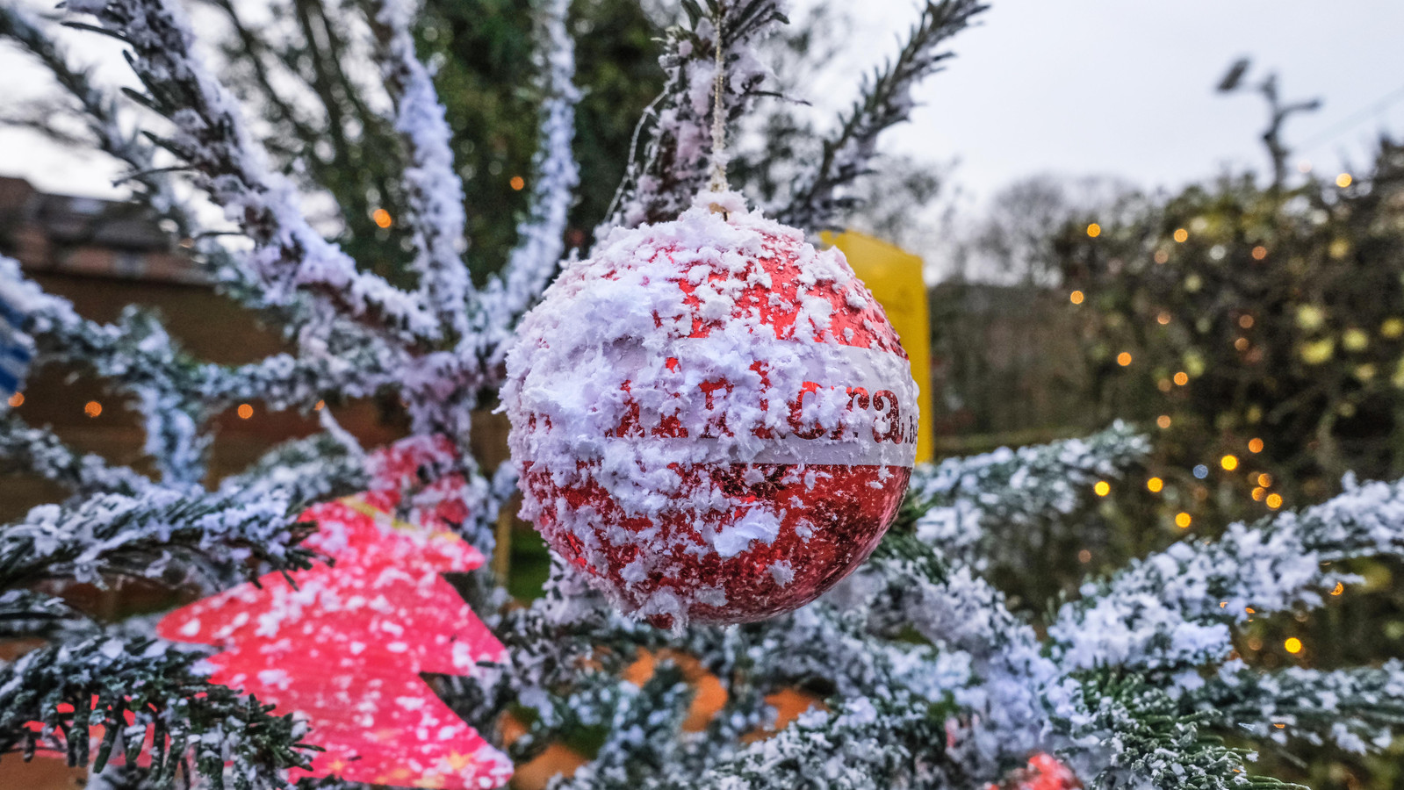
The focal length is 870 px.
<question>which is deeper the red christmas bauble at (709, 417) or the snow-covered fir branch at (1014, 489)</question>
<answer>The snow-covered fir branch.</answer>
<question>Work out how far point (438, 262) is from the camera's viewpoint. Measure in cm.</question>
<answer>25.3cm.</answer>
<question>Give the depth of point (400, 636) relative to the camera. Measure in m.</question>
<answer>0.232m.</answer>
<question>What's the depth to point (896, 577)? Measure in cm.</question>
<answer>22.5cm.</answer>
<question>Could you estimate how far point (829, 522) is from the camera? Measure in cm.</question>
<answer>16.5cm.</answer>
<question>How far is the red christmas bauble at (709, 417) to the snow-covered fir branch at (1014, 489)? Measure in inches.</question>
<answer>7.5in.</answer>
